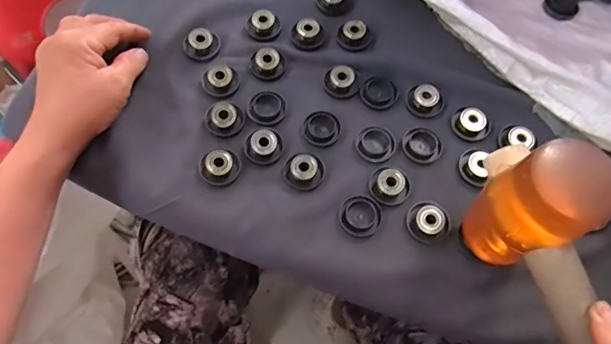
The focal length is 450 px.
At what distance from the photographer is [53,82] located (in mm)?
345

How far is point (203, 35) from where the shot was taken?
16.44 inches

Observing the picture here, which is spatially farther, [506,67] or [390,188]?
[506,67]

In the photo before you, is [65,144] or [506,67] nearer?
[65,144]

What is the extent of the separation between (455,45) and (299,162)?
0.196 meters

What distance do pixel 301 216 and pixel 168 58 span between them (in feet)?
0.658

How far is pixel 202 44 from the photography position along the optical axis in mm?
418

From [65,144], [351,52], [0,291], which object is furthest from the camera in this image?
[351,52]

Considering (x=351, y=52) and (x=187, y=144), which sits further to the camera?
(x=351, y=52)

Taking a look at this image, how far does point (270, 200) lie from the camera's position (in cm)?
36.7

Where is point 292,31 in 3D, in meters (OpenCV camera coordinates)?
(-0.013, -0.136, 0.437)

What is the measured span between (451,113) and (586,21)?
0.595 ft

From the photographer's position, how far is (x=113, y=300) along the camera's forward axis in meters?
0.638

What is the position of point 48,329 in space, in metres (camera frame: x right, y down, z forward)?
(-0.325, 0.199, 0.571)

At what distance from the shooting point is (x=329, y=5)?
452 millimetres

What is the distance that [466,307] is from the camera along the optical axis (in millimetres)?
335

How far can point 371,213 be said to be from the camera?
1.177 ft

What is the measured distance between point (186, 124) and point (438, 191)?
222 mm

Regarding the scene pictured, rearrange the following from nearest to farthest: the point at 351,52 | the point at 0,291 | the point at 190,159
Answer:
the point at 0,291
the point at 190,159
the point at 351,52

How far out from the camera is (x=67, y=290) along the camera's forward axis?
55.1 cm

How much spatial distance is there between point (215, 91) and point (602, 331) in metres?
0.330

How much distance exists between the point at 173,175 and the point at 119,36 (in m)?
0.130

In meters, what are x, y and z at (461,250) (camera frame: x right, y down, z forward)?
(0.120, 0.061, 0.348)
